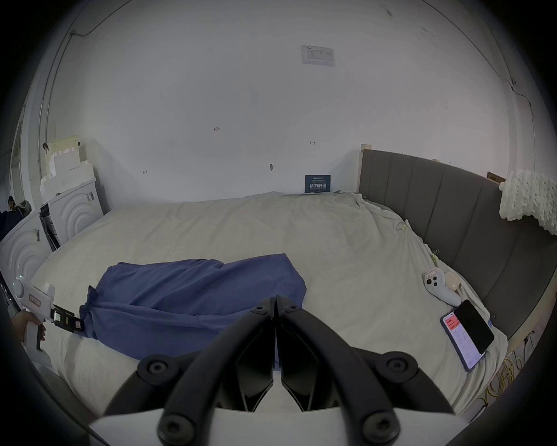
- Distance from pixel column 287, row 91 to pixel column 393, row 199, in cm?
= 88.1
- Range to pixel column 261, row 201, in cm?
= 94.0
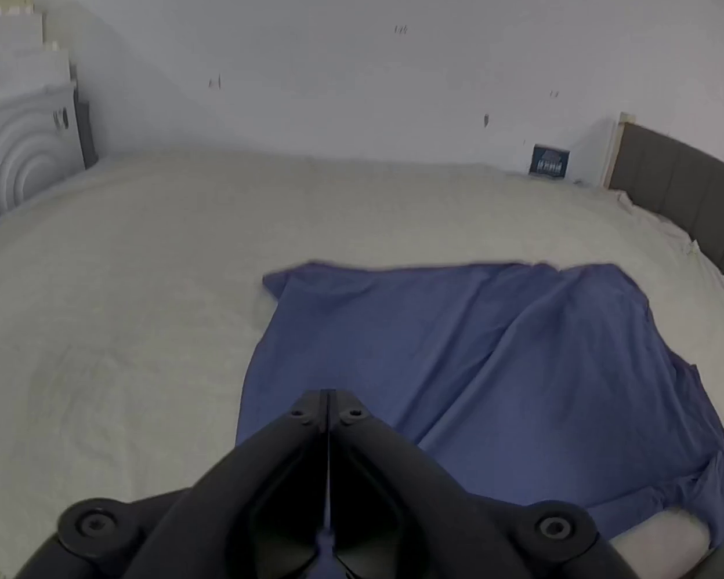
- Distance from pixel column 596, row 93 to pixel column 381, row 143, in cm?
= 93.8
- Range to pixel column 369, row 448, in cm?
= 8.0
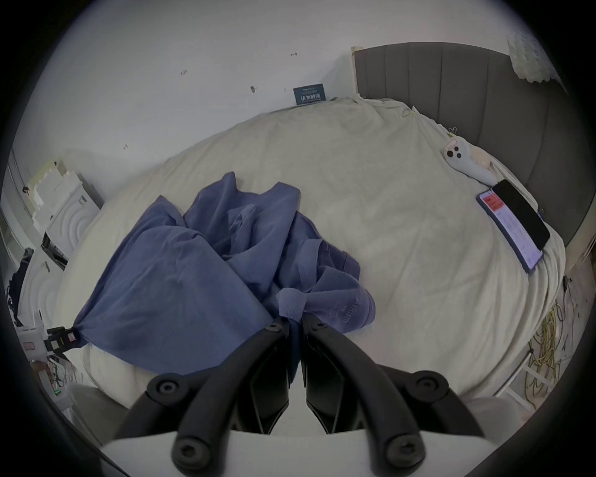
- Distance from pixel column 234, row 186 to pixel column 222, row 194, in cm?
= 2.9
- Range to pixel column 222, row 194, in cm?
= 29.7
